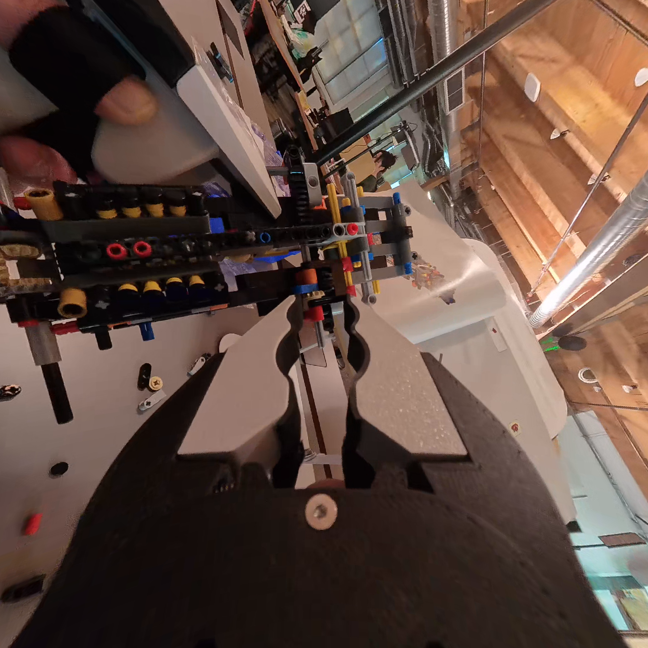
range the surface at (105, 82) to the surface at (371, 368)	0.139 meters
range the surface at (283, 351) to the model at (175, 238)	0.066 meters
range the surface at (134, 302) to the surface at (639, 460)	7.693 meters
